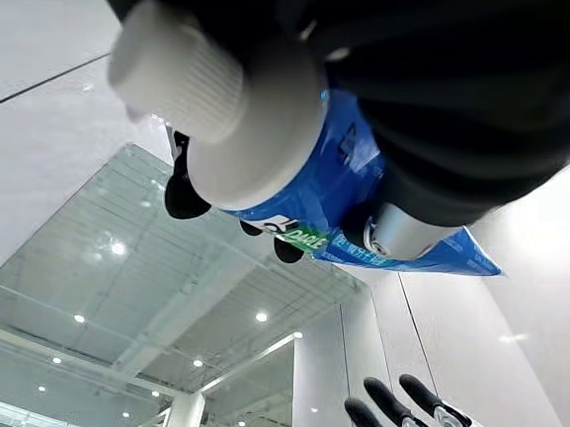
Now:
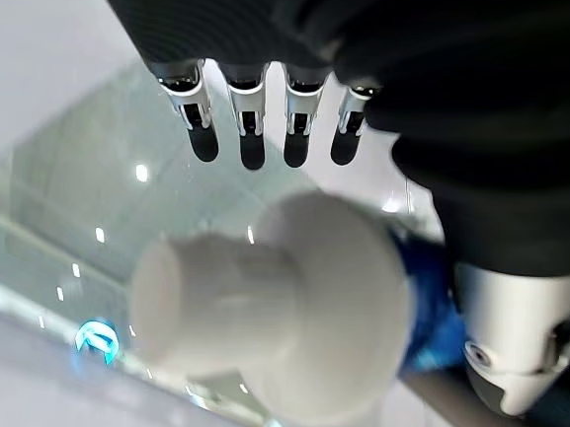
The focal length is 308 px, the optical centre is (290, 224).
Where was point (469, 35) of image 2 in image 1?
on the gripper
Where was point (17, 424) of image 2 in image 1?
out of view
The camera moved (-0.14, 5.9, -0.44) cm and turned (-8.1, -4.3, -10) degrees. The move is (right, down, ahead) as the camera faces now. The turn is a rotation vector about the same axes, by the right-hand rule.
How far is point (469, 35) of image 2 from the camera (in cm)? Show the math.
In image 1: it moves with the camera, so can't triangulate
Depth ≈ 6.4 cm
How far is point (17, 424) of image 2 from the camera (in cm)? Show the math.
In image 1: out of view, so can't triangulate
Depth ≈ 32.0 cm
